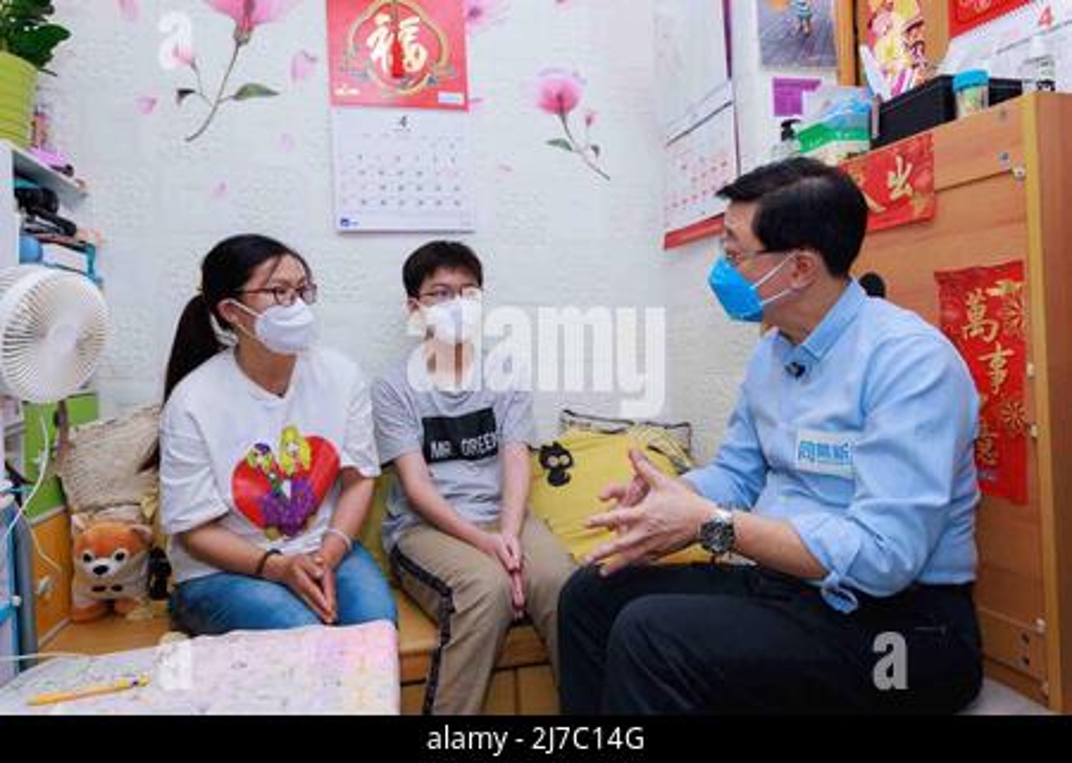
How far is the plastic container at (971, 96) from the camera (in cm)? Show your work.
Edges: (969, 69), (969, 114)
Actual size parallel to the image plane ≈ 7.4 cm
Size in pixels = 114 − 69 = 45 px
Focal length ≈ 790 px
Depth = focal length × actual size ÷ size in pixels = 790 × 7.4 ÷ 45 = 129.9 cm
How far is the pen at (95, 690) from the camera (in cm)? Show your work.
Edges: (28, 702), (149, 680)
Actual size parallel to the image plane ≈ 14.2 cm
Size in pixels = √((149 − 28)² + (702 − 680)²) = 123 px
Depth = focal length × actual size ÷ size in pixels = 790 × 14.2 ÷ 123 = 91.2 cm
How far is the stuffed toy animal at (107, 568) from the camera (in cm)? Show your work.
Edges: (97, 517), (97, 618)
Actual size parallel to the image plane ≈ 23.3 cm
Size in pixels = 618 − 517 = 101 px
Depth = focal length × actual size ÷ size in pixels = 790 × 23.3 ÷ 101 = 182.2 cm
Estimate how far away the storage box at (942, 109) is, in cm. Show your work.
Edges: (873, 138), (1022, 81)
Actual size parallel to the image plane ≈ 28.0 cm
Size in pixels = √((1022 − 873)² + (138 − 81)²) = 160 px
Depth = focal length × actual size ÷ size in pixels = 790 × 28.0 ÷ 160 = 138.2 cm
